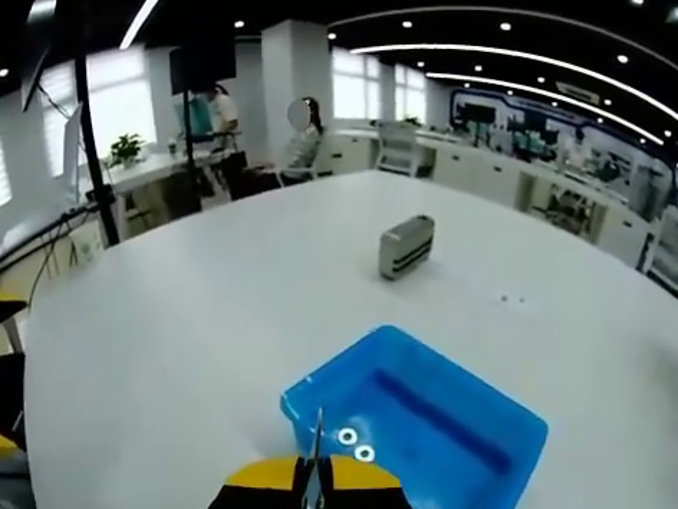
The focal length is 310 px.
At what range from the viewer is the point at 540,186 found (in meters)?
3.14

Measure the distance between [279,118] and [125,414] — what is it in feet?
14.34

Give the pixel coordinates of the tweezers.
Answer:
(318, 437)

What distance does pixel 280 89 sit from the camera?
3739 mm

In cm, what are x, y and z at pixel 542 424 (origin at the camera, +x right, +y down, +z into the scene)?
(15.3, 11.2, 15.8)

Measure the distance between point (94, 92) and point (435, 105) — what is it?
6287 millimetres

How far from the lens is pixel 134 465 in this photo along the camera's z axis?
0.16m

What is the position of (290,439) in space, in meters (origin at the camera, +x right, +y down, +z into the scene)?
(-0.036, 0.144, 0.205)

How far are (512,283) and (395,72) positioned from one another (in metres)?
6.49

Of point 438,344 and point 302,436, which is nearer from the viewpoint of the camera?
point 302,436

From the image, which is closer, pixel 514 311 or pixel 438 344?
pixel 438 344

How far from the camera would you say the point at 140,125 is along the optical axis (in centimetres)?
329.7

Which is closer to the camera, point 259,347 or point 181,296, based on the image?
point 259,347

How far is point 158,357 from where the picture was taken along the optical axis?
0.27m

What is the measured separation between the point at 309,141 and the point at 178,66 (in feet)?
3.55

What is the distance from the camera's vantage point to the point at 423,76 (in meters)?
5.71

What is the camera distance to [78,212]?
1.658 ft

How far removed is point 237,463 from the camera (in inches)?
7.07
